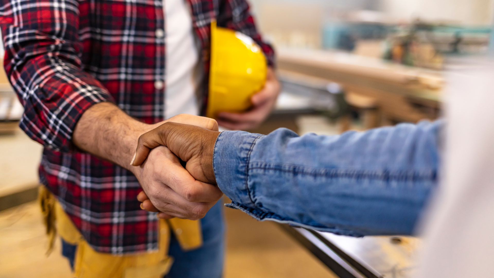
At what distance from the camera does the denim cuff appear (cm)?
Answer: about 66.1cm
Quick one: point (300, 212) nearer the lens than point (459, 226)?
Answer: no
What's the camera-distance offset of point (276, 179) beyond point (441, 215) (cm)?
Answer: about 11.1cm
